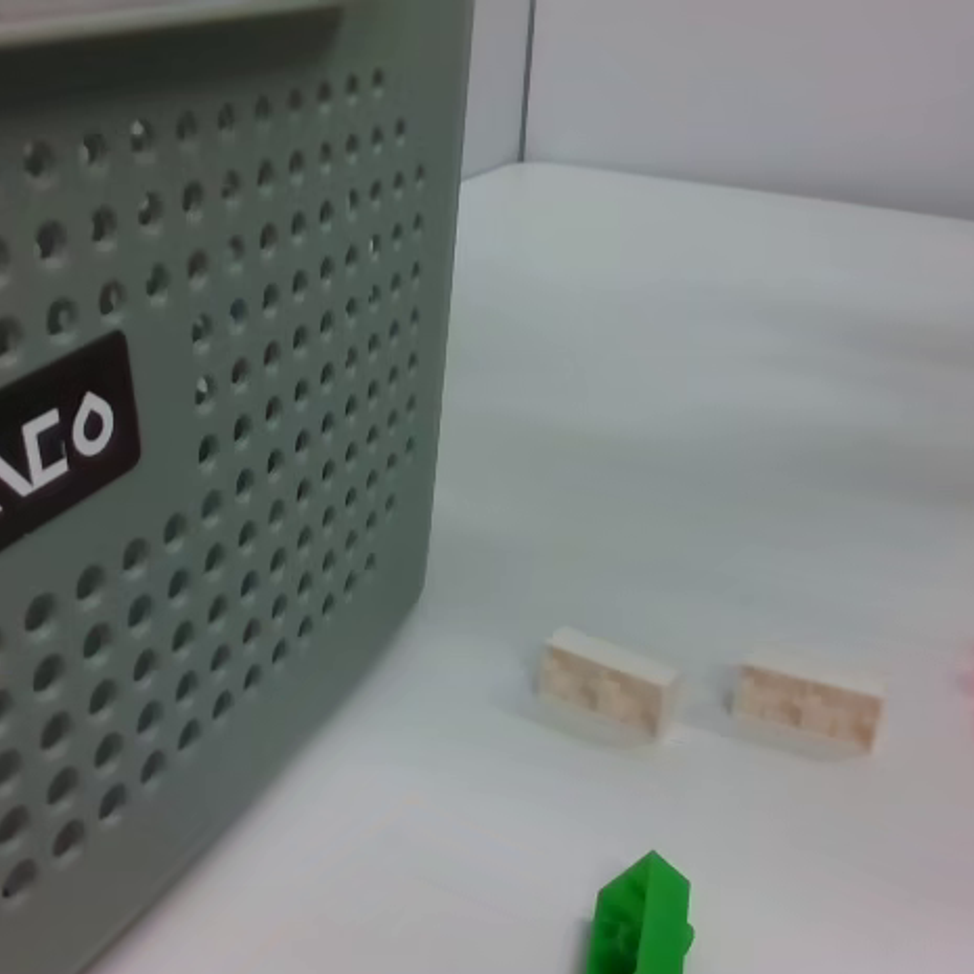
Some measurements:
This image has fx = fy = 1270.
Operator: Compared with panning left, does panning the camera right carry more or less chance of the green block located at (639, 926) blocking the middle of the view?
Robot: More
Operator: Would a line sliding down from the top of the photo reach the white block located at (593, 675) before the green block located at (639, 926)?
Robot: Yes
